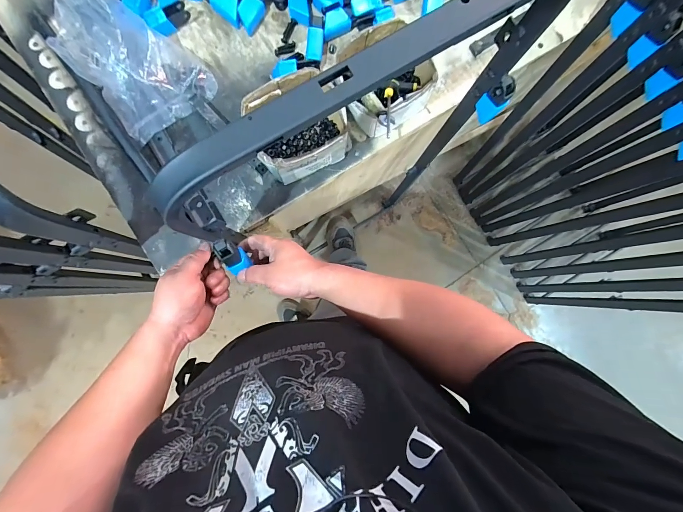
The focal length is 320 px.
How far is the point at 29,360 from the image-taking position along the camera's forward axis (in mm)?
1261

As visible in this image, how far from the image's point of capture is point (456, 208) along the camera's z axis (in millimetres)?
1492

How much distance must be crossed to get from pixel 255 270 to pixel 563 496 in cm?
37.8

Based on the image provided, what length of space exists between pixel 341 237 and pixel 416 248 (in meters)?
0.374

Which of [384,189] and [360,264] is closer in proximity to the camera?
[360,264]

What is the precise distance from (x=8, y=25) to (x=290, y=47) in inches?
19.37

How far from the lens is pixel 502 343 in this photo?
31.1cm

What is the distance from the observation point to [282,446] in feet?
0.757

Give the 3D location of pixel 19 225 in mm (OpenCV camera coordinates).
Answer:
(-330, -31, 325)

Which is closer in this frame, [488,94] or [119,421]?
[119,421]

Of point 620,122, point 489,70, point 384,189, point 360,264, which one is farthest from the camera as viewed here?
point 384,189

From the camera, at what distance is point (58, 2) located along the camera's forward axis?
475 millimetres

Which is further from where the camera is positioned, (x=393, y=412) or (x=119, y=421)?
(x=119, y=421)

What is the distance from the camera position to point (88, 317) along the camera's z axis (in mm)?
1328

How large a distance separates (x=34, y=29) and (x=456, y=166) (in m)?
1.467

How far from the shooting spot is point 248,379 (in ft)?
0.974

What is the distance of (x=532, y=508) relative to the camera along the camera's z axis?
0.520 ft

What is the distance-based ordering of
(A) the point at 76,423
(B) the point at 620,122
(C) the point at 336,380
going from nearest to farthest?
(C) the point at 336,380, (A) the point at 76,423, (B) the point at 620,122

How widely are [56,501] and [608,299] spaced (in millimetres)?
1502

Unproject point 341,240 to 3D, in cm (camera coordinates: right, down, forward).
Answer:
(-0.1, -6.3, 126.6)

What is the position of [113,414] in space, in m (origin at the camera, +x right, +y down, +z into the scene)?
(-0.235, 0.163, 0.326)

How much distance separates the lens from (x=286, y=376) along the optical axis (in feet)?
0.930

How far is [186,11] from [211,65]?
89 mm
